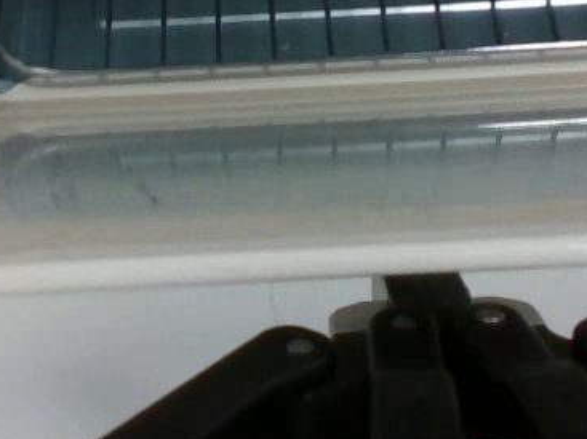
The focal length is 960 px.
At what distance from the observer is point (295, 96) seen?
39.4 cm

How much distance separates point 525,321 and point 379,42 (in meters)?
0.280

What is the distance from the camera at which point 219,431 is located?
12.5 cm

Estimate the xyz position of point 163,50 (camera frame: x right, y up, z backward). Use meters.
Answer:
(-0.057, 0.075, -0.423)

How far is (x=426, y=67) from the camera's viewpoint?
39.7cm

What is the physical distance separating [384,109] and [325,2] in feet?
0.218

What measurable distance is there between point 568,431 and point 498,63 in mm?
303

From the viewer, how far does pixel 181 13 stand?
1.421 feet

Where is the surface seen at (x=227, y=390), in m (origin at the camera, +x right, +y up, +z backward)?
(-0.009, -0.023, -0.133)

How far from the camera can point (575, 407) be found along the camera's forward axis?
11.9cm

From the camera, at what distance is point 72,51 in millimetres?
415

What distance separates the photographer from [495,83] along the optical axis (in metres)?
0.396

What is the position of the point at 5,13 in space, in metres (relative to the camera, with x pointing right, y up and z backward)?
(-0.121, 0.087, -0.400)

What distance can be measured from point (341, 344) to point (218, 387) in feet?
0.088

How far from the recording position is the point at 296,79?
15.58 inches

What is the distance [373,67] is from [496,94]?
51 mm

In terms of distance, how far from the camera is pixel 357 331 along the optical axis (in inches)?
6.18
